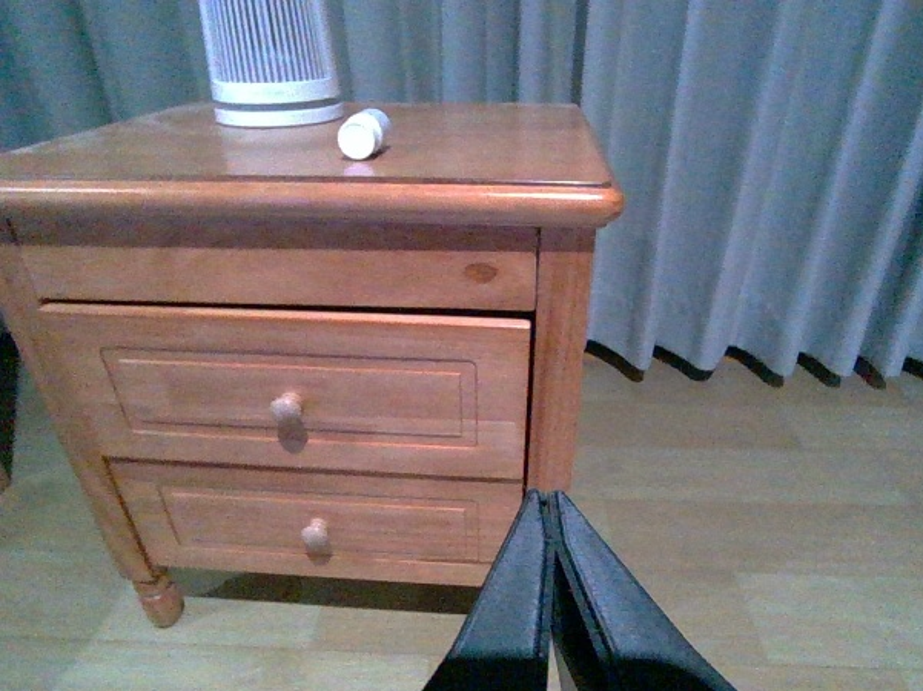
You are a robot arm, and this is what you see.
To grasp the drawer at (393, 392), the jaws have to slide left.
